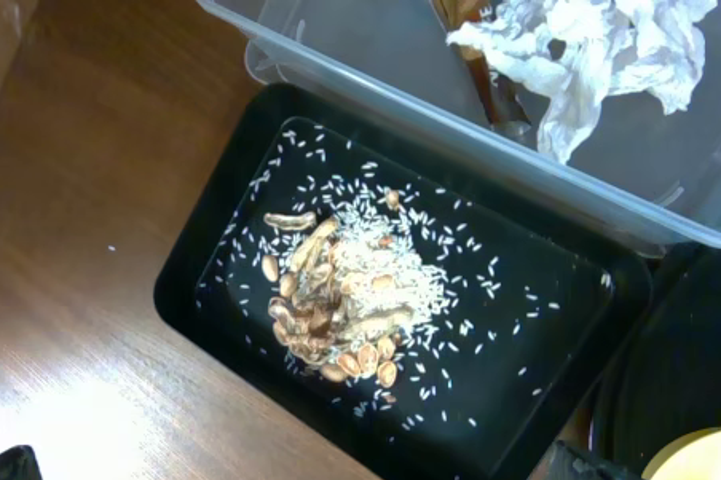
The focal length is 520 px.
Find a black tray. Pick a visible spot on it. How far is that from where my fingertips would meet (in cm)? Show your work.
Where the fingertips would meet: at (293, 472), depth ≈ 9.5 cm
Black tray: at (458, 461), depth ≈ 34.0 cm
Ahead = object depth - fingertip depth = 34.0 - 9.5 = 24.5 cm
Right of the fingertips ≈ 10.6 cm
Down from the fingertips ≈ 8.0 cm
Straight-line distance = sqrt(ahead^2 + right^2 + down^2) = sqrt(24.5^2 + 10.6^2 + 8.0^2) = 27.9 cm
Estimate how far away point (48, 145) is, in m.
0.467
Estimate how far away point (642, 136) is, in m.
0.309
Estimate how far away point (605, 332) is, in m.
0.308
